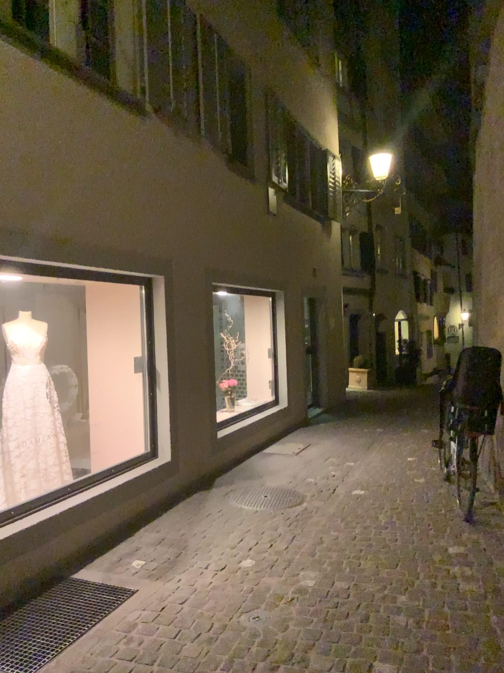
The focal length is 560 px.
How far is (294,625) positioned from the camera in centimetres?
291

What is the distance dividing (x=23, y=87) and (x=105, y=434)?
2655mm

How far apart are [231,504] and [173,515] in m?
0.53

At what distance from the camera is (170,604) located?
3.19m

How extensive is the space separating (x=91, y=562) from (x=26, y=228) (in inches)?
88.4

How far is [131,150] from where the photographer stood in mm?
4688

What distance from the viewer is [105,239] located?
170 inches

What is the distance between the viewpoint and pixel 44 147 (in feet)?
12.2

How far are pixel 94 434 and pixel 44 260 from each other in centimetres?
157

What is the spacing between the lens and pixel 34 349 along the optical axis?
468cm

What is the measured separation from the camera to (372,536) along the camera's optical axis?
3988 millimetres

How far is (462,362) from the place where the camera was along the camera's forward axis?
4.19 m

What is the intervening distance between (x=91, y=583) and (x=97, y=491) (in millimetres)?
821

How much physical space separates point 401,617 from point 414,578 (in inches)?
17.6

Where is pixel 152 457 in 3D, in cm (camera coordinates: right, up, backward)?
(-88, -114, -497)

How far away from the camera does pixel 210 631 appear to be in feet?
9.55

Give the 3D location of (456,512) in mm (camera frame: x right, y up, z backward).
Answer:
(1550, -1379, -4211)

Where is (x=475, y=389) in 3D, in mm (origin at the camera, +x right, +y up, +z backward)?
(1658, -443, -4137)
